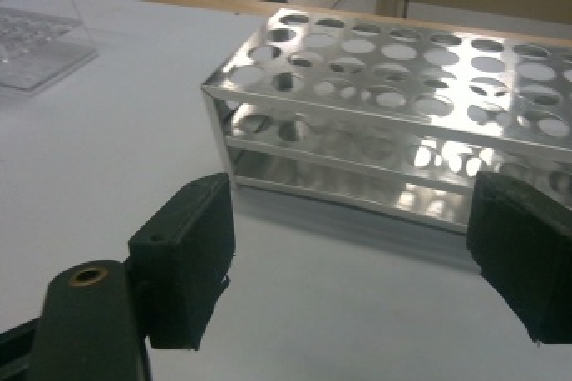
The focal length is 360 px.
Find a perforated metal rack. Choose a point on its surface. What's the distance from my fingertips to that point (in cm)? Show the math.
Where the fingertips would meet: pixel (354, 220), depth ≈ 11.2 cm
Perforated metal rack: pixel (366, 110), depth ≈ 16.1 cm
Ahead = object depth − fingertip depth = 16.1 − 11.2 = 4.9 cm
Right of the fingertips ≈ 0.9 cm
Down from the fingertips ≈ -4.6 cm
Straight-line distance = √(ahead² + right² + down²) = √(4.9² + 0.9² + (-4.6)²) = 6.8 cm
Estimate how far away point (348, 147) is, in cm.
18.1
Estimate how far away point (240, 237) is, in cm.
20.5
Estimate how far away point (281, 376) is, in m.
0.154
